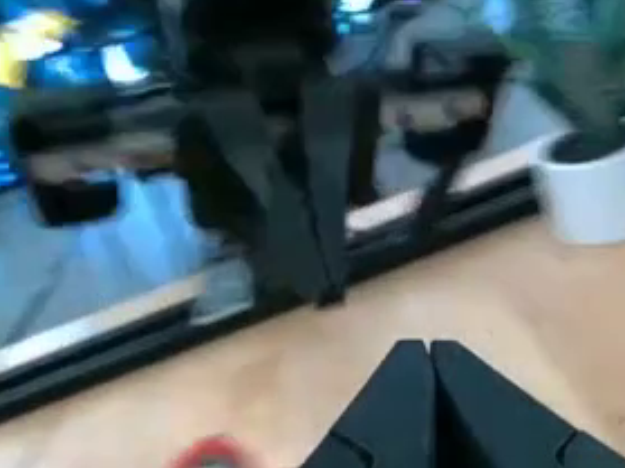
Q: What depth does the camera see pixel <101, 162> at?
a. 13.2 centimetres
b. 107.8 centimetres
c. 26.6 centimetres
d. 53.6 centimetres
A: c
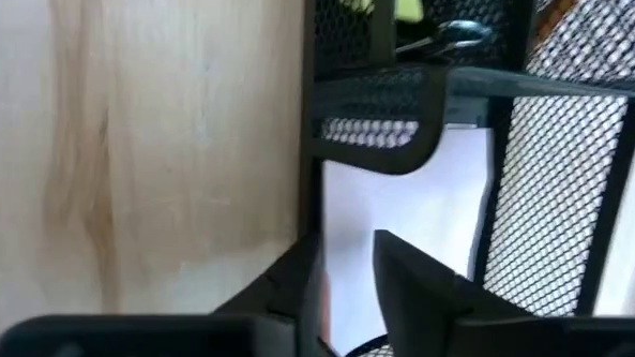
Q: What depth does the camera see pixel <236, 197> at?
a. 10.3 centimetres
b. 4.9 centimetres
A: a
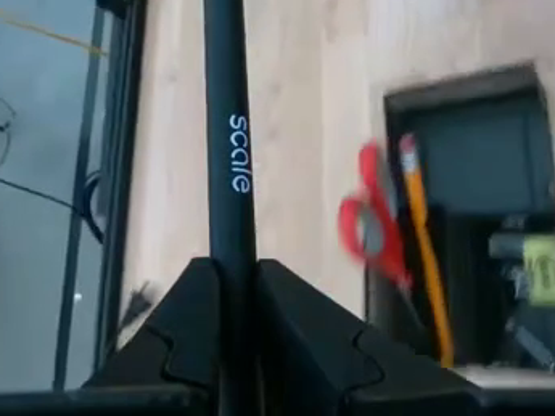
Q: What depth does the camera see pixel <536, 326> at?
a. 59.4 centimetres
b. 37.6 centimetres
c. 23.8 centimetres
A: b
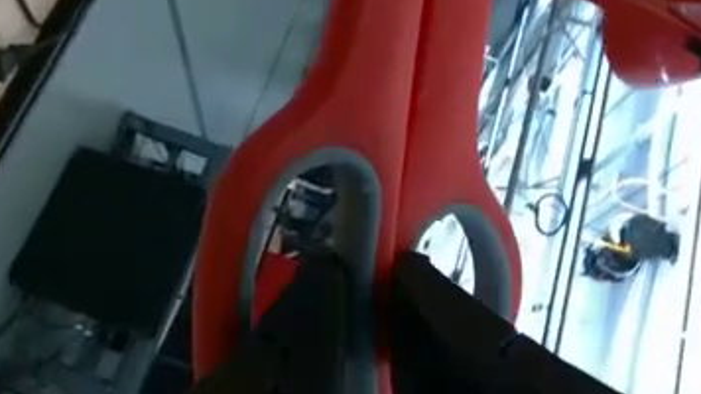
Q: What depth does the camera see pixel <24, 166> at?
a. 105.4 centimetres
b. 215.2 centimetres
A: b
